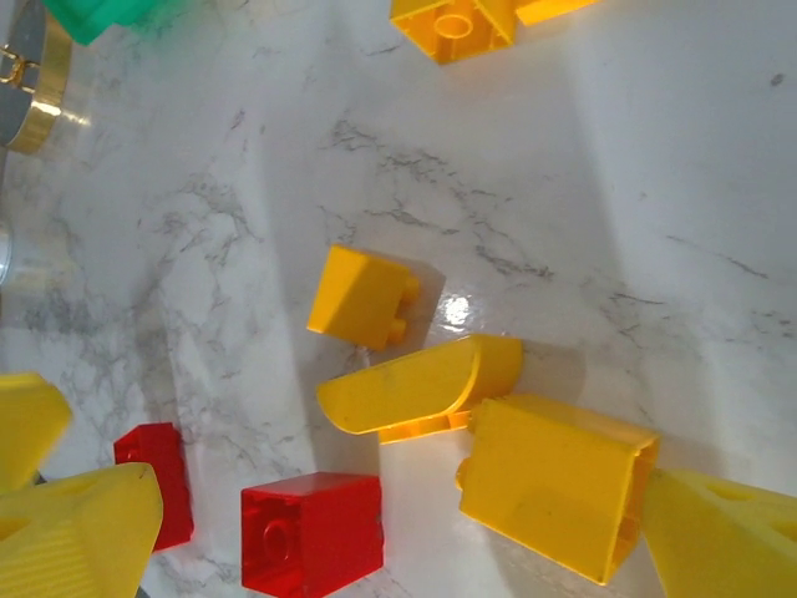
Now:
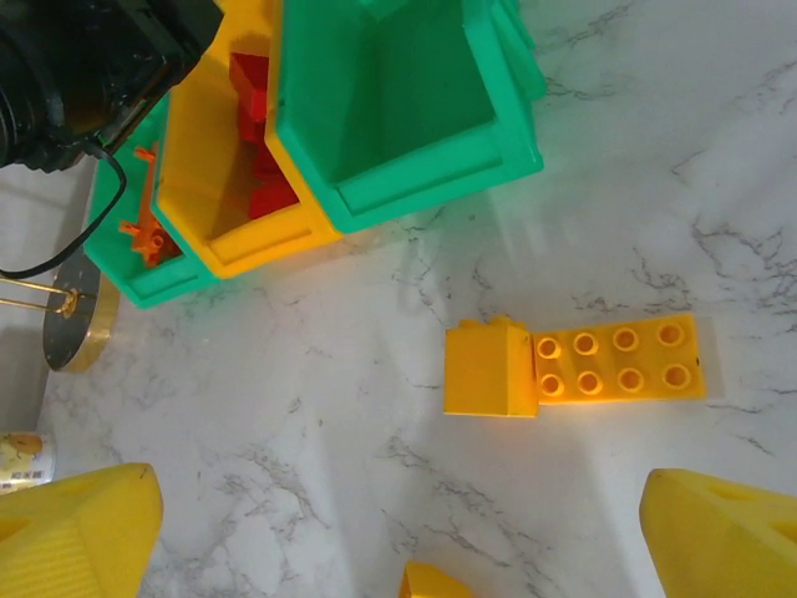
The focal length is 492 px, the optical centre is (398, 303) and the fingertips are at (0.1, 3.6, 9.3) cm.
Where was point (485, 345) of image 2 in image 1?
out of view
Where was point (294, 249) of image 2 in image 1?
out of view
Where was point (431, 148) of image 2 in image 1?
out of view
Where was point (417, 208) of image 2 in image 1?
out of view
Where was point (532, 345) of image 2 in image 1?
out of view
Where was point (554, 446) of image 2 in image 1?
[530, 74]
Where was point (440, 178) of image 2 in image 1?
out of view
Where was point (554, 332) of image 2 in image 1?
out of view
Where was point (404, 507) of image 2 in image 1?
[343, 197]
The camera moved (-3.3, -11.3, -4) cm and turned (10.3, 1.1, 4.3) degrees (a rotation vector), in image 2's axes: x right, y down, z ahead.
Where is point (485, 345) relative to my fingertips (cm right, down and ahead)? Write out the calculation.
Same point in image 1: out of view, so can't triangulate
Estimated depth ≈ 21.2 cm
Right of the camera = (x − centre x) × depth ÷ focal length = (485 − 398) × 21.2 ÷ 492 = 3.7 cm
Down from the camera = (y − centre y) × depth ÷ focal length = (345 − 303) × 21.2 ÷ 492 = 1.8 cm
Offset = (right, down, depth) − fingertips = (3.7, 1.8, 21.2) − (0.1, 3.6, 9.3) = (3.6, -1.8, 11.9) cm
Between the fingers? no
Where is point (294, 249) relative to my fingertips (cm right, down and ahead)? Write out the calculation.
Same point in image 1: out of view, so can't triangulate
Estimated depth ≈ 30.9 cm
Right of the camera = (x − centre x) × depth ÷ focal length = (294 − 398) × 30.9 ÷ 492 = -6.5 cm
Down from the camera = (y − centre y) × depth ÷ focal length = (249 − 303) × 30.9 ÷ 492 = -3.4 cm
Offset = (right, down, depth) − fingertips = (-6.5, -3.4, 30.9) − (0.1, 3.6, 9.3) = (-6.6, -7.0, 21.6) cm
Between the fingers? no
